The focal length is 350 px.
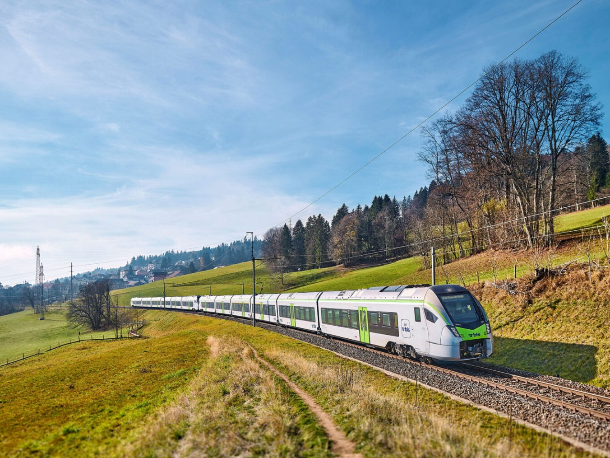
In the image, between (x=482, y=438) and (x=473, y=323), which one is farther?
(x=473, y=323)

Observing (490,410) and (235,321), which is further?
(235,321)

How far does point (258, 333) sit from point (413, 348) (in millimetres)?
19385

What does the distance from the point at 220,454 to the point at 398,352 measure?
13.2 metres

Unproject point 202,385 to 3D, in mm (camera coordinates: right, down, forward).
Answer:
(-4153, 6368, 14528)

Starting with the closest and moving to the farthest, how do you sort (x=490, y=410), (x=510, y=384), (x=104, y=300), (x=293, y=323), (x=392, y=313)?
(x=490, y=410) → (x=510, y=384) → (x=392, y=313) → (x=293, y=323) → (x=104, y=300)

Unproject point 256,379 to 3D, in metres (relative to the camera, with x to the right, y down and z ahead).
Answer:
(-1.98, 6.23, 14.71)

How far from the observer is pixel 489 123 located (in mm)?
33351

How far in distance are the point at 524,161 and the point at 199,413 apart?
33.7 metres

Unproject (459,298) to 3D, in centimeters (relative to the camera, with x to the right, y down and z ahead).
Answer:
(700, 315, 1593)

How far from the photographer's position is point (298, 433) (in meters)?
8.75

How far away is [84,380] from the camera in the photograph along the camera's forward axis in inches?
797

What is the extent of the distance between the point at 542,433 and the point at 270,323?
3649cm

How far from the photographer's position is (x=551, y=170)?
31.0 meters

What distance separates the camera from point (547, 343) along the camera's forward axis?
17240mm

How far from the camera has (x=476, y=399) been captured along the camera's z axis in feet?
38.1

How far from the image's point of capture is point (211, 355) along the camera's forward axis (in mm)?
23651

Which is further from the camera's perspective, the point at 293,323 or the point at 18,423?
the point at 293,323

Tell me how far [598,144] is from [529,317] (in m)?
81.3

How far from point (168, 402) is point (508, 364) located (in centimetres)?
1547

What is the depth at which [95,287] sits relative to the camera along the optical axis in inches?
2929

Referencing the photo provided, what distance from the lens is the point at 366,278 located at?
62.3 meters

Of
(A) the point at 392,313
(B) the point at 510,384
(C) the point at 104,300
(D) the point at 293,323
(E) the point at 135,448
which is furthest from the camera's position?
(C) the point at 104,300
